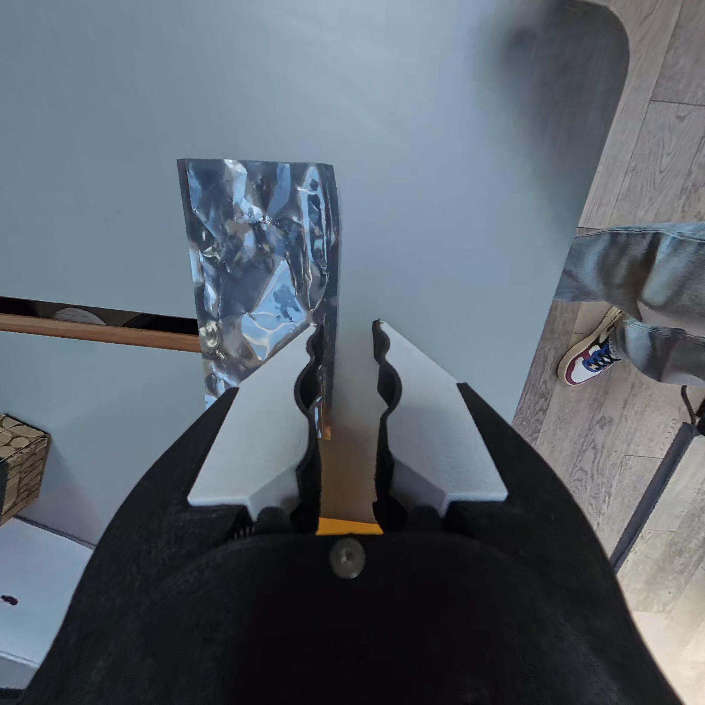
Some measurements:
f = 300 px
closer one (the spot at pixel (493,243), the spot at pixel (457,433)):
spot at pixel (457,433)
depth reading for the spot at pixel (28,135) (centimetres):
14.3
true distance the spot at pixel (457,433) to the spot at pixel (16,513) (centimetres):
32.5
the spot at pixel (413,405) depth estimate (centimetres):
8.7
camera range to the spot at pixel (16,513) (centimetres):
21.9
